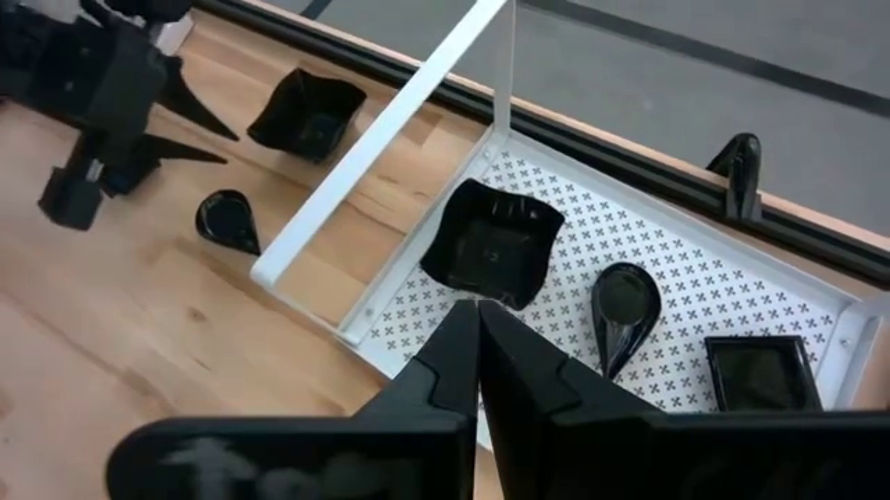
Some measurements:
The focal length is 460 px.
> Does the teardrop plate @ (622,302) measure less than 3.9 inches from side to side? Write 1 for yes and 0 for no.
1
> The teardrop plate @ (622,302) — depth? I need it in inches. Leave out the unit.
13.2
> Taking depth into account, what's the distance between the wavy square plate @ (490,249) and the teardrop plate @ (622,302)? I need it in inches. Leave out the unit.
4.2
